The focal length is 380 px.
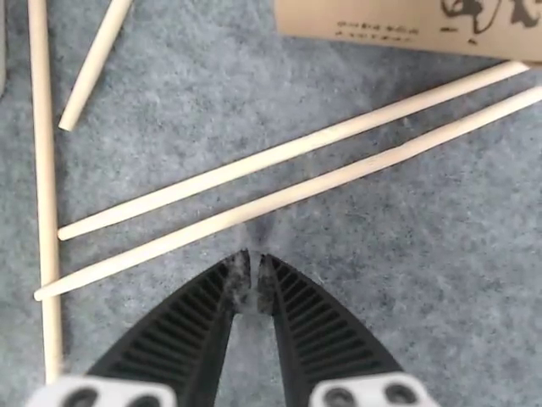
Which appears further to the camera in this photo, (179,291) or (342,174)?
(342,174)

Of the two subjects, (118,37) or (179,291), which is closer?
(179,291)

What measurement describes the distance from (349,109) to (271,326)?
84mm

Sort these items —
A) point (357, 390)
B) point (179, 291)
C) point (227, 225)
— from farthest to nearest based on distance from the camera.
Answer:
point (227, 225)
point (179, 291)
point (357, 390)

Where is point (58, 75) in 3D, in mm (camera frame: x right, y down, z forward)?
(-80, -47, 139)

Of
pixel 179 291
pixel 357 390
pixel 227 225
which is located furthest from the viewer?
pixel 227 225

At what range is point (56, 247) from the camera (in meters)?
0.135

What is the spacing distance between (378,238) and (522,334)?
2.48 inches

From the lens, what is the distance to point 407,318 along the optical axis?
0.453 ft

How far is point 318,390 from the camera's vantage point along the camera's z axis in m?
0.076

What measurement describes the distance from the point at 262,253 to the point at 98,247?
0.058 m

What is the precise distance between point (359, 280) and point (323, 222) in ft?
0.081

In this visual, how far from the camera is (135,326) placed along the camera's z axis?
94 millimetres

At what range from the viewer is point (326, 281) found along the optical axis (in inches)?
5.43

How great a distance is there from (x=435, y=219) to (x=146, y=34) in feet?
0.412

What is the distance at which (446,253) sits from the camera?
139mm

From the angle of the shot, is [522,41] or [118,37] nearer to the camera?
[522,41]

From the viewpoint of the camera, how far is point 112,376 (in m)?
0.079

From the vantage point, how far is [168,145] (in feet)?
0.456

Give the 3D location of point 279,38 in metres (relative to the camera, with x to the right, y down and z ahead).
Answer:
(0.000, -0.061, 0.141)

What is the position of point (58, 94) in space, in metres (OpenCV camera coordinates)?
(-0.080, -0.040, 0.139)

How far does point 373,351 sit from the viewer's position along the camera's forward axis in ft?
0.291
